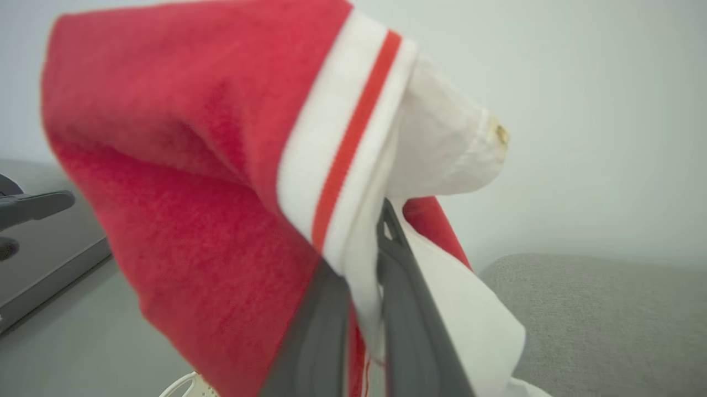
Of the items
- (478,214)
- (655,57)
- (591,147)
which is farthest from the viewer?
(478,214)

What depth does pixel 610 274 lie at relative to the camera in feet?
1.074

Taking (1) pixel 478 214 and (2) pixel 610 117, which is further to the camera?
(1) pixel 478 214

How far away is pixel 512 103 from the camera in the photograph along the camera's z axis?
1.270 feet

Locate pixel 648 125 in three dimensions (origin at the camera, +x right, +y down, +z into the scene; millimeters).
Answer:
(385, -92, 338)

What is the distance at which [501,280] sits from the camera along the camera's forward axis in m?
0.363

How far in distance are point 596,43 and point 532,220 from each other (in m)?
0.273

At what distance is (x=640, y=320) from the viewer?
26.4 centimetres

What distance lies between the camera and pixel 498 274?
37.8 cm

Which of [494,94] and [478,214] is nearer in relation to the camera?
[494,94]

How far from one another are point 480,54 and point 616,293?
337 millimetres

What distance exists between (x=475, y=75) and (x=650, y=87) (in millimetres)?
208

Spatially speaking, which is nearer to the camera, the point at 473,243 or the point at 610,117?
the point at 610,117

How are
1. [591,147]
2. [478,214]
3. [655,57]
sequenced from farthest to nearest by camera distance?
1. [478,214]
2. [591,147]
3. [655,57]

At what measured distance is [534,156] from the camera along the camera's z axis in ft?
1.356

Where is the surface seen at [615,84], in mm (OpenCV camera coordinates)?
(330, -141, 331)

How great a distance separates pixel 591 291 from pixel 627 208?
0.632 ft

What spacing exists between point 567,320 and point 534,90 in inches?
11.44

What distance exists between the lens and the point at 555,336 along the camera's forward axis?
0.884 ft

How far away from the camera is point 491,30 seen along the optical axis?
1.156 ft

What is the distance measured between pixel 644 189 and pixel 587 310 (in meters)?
0.234

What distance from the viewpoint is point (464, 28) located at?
363 millimetres

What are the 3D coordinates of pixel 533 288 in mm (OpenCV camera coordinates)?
(221, 113, 329)
